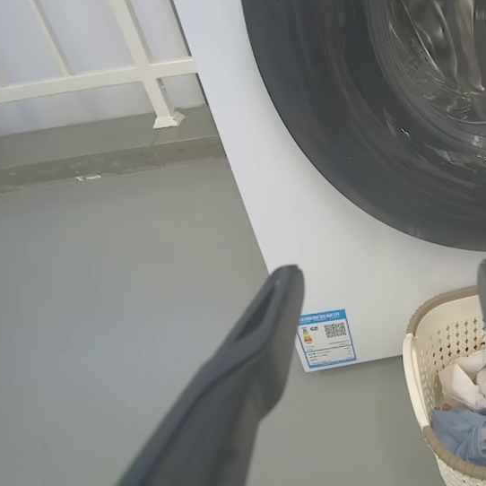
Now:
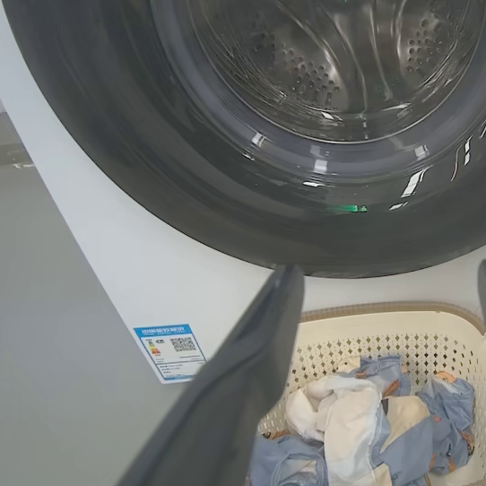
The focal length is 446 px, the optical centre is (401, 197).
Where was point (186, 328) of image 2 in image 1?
[341, 313]
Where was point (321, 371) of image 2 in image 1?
[468, 347]
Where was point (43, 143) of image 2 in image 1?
[239, 135]
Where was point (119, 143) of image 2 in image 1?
[325, 130]
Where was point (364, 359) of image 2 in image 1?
out of view
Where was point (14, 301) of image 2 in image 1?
[127, 305]
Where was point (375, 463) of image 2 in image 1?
out of view
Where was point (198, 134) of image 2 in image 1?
[389, 119]
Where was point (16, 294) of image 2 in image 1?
[127, 298]
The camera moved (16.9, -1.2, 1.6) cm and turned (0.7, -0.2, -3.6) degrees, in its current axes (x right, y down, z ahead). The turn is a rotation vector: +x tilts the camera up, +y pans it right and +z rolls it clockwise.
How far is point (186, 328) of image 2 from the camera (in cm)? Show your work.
Match in image 1: (341, 313)
Lens distortion: small
Without the rotation = (341, 313) rotated by (-0.7, 0.2, 3.6) degrees = (335, 315)
Disparity in x = 335 - 186 = 149 px
Pixels from centre = 335 - 401 = -66 px
Depth = (focal length * move right - pixels from centre * move ahead) / disparity = (446 * 16.9 - (-66) * 1.6) / 149 = (7537.4 - (-105.6)) / 149 = 7643 / 149 = 51.3 cm
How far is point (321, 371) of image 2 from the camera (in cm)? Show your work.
Match in image 1: (468, 347)
Lens distortion: small
Without the rotation = (468, 347) rotated by (-0.7, 0.2, 3.6) degrees = (460, 357)
Disparity in x = 460 - 321 = 139 px
Pixels from centre = 460 - 401 = 59 px
Depth = (focal length * move right - pixels from centre * move ahead) / disparity = (446 * 16.9 - 59 * 1.6) / 139 = (7537.4 - 94.4) / 139 = 7443 / 139 = 53.5 cm
